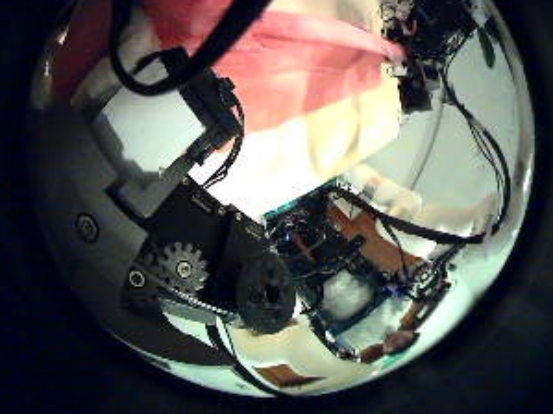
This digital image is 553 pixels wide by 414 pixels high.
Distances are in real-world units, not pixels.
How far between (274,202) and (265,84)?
0.306 metres

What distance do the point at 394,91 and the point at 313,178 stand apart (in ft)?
1.533

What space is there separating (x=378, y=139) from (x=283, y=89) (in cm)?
47.3

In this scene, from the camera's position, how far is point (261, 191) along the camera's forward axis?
355 millimetres

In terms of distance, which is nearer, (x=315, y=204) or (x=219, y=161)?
(x=219, y=161)

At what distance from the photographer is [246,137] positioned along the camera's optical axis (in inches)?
9.20

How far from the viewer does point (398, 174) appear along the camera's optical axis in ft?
3.390

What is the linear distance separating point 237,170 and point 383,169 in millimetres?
1448

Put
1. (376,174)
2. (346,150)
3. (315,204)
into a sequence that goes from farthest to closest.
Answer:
(315,204)
(376,174)
(346,150)

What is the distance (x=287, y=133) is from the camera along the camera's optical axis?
260 millimetres

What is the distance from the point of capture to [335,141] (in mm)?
334

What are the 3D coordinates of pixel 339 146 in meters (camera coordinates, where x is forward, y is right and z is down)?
(0.358, 0.185, -0.160)

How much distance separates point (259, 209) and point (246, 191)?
0.088m

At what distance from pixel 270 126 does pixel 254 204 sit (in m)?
0.213

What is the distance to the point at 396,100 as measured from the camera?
327 millimetres

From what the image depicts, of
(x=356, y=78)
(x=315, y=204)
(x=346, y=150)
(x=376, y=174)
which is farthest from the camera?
(x=315, y=204)

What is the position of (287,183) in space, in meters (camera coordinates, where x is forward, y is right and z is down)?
(0.374, 0.029, -0.060)

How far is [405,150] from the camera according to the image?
0.828 meters

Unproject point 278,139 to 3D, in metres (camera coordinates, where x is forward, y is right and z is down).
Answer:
(0.262, 0.004, -0.134)

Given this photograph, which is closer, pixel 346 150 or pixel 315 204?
pixel 346 150

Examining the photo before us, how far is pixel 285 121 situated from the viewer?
0.759 ft

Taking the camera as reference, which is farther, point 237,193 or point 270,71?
point 237,193

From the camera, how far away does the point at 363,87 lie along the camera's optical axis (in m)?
0.230
